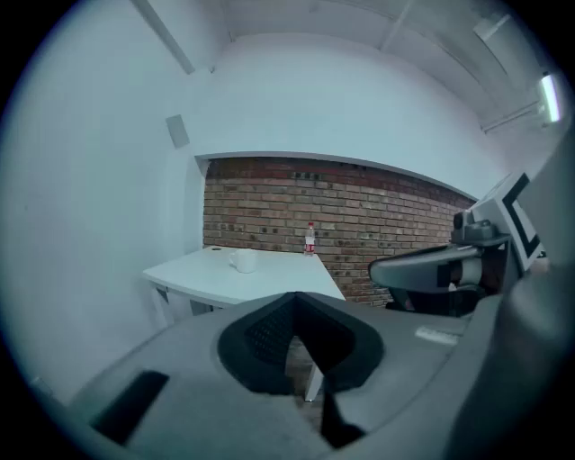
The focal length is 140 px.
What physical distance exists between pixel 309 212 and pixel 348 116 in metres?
0.747

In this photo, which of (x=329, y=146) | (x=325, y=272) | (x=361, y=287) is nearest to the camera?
(x=325, y=272)

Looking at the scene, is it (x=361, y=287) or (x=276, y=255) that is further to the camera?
(x=361, y=287)

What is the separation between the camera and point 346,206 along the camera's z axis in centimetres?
92.8

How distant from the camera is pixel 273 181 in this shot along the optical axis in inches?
36.67

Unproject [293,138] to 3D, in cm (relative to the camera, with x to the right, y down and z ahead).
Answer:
(3.8, -57.9, 75.8)

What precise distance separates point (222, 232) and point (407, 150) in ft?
5.026

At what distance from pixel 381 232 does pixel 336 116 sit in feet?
2.979

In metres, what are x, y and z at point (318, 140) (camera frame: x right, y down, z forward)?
(0.191, -0.563, 0.754)

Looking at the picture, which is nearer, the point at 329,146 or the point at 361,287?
the point at 329,146

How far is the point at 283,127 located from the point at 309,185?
0.434 meters

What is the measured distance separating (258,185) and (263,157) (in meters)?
0.214

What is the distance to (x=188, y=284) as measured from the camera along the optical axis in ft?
1.338

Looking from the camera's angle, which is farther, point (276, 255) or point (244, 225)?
point (244, 225)

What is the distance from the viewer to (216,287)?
41.7cm

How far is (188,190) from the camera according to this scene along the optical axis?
0.798 m

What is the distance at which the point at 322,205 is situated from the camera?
3.060 feet

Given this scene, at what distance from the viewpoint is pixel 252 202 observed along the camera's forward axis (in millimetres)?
948

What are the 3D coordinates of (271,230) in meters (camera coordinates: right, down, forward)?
(-0.115, 0.000, 0.957)

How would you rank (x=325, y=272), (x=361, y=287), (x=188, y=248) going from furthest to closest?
(x=361, y=287)
(x=188, y=248)
(x=325, y=272)

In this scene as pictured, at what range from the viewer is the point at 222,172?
93.6 cm

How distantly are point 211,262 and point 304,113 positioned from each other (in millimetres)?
1071

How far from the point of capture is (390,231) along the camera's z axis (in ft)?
3.047
